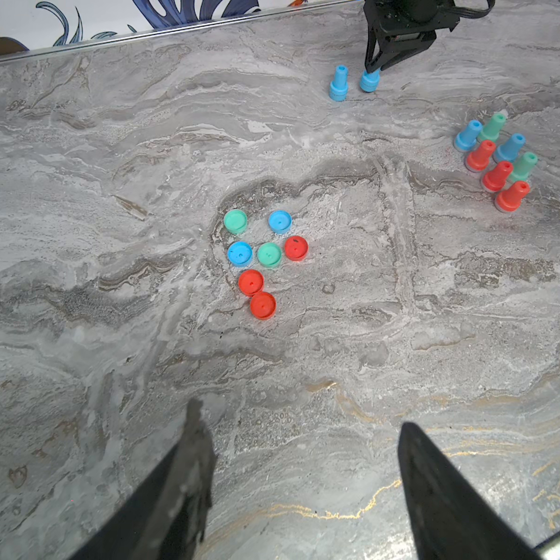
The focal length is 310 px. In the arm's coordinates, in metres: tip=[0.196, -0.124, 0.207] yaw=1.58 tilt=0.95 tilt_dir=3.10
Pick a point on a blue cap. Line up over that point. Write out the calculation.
Blue cap: at (239, 251)
Spot straight below the gripper: (289, 438)
Gap right in the picture ≈ -0.057 m
Gap up in the picture ≈ 0.169 m
Picture right, in the arm's axes = (cos(yaw), sin(yaw)) = (cos(1.58), sin(1.58)) = (-0.009, 1.000)
Picture up, in the arm's axes = (-sin(yaw), cos(yaw)) = (-1.000, -0.009)
Move = gap right × picture right + gap up × picture up = -0.057 × (-0.009, 1.000) + 0.169 × (-1.000, -0.009) = (-0.168, -0.059) m
Goal = tip + move = (0.196, -0.124) + (-0.168, -0.059) = (0.028, -0.183) m
Length of the move = √((-0.168)² + (-0.059)²) = 0.178 m
Lined up already (within 0.02 m)? 0.178 ≥ 0.02, so no
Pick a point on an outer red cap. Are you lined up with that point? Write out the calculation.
Outer red cap: at (251, 281)
Spot straight below the gripper: (289, 438)
Gap right in the picture ≈ -0.042 m
Gap up in the picture ≈ 0.136 m
Picture right, in the arm's axes = (cos(yaw), sin(yaw)) = (cos(1.58), sin(1.58)) = (-0.009, 1.000)
Picture up, in the arm's axes = (-sin(yaw), cos(yaw)) = (-1.000, -0.009)
Move = gap right × picture right + gap up × picture up = -0.042 × (-0.009, 1.000) + 0.136 × (-1.000, -0.009) = (-0.136, -0.043) m
Goal = tip + move = (0.196, -0.124) + (-0.136, -0.043) = (0.060, -0.167) m
Length of the move = √((-0.136)² + (-0.043)²) = 0.143 m
Lined up (within 0.02 m)? 0.143 ≥ 0.02, so no
